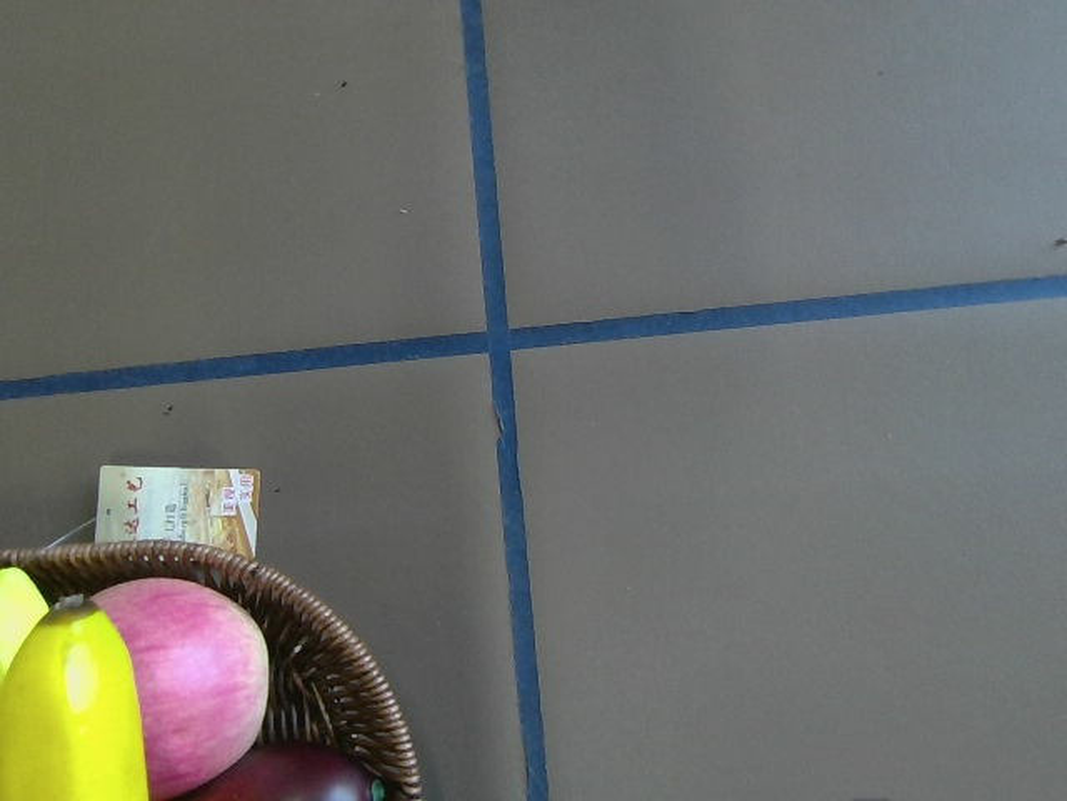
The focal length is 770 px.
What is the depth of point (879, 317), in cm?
35.1
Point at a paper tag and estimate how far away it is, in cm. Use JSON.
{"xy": [187, 504], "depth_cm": 35.5}
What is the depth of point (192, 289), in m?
0.368
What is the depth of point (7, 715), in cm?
23.8
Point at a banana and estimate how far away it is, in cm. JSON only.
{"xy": [72, 741], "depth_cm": 23.5}
